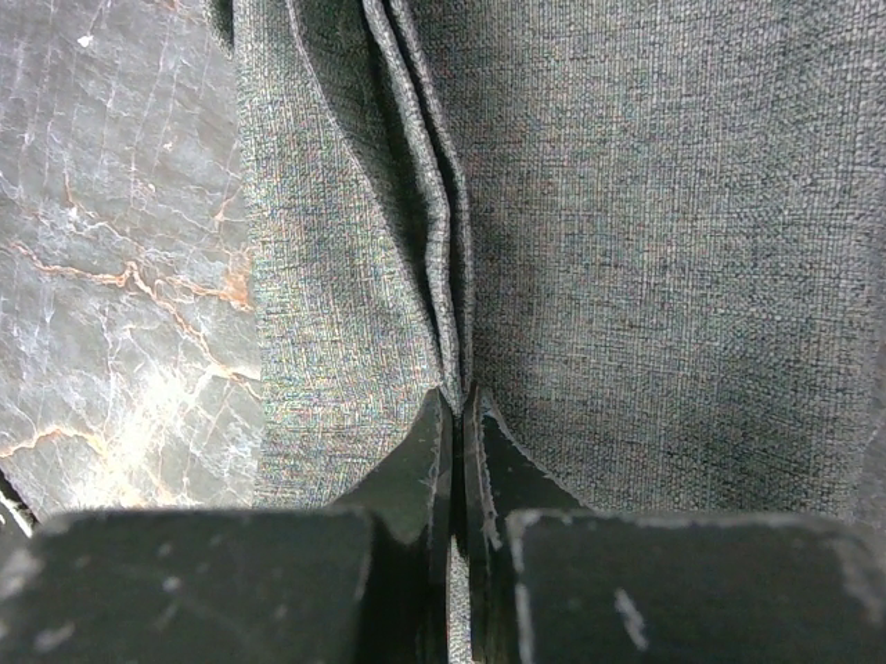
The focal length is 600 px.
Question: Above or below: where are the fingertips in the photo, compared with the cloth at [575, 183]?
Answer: below

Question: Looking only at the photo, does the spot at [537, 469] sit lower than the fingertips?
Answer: yes

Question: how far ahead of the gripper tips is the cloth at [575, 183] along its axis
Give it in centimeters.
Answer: 3.6

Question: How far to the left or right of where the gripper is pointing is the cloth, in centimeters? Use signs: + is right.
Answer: +2.7

